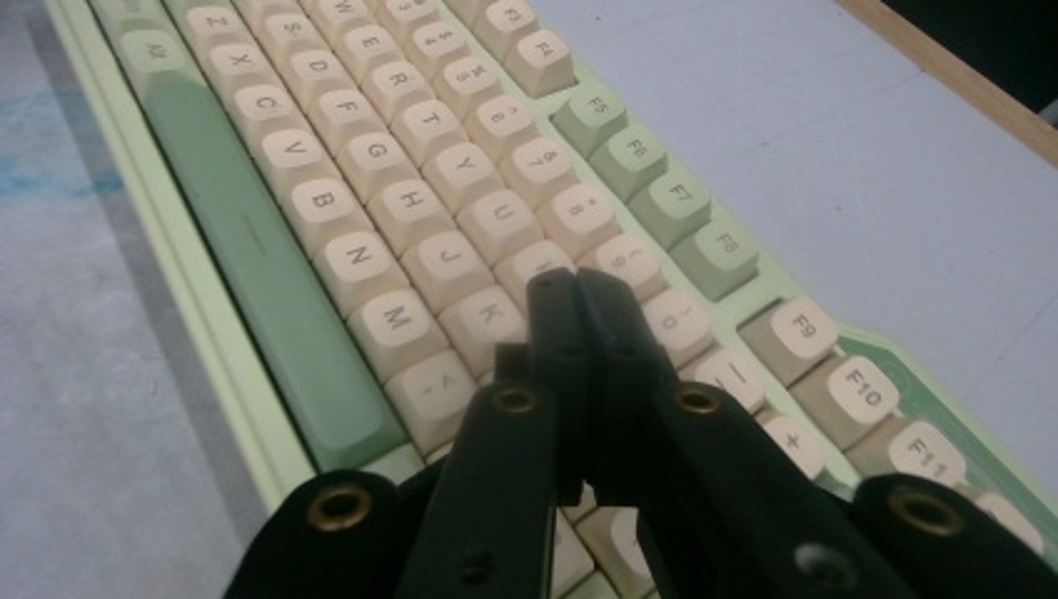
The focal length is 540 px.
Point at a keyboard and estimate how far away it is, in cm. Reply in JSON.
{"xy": [383, 155], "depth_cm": 14.4}
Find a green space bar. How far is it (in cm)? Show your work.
Location: (350, 430)
Opposite edges: (227, 285), (297, 247)
Apparent size = √((297 - 227)² + (285 - 247)²) = 80 px
Actual size ≈ 1.7 cm
Depth = focal length · actual size / apparent size = 540 · 1.7 / 80 = 11.5 cm
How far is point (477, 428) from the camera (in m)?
0.068
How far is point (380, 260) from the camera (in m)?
0.128
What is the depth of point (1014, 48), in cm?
123.1
